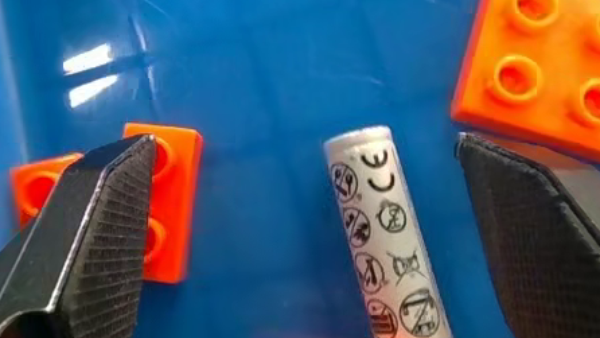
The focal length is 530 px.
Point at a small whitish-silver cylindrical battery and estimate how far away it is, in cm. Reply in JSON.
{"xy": [413, 337], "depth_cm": 10.1}
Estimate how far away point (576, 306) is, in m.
0.065
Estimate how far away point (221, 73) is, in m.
0.130
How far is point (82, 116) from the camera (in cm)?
13.1
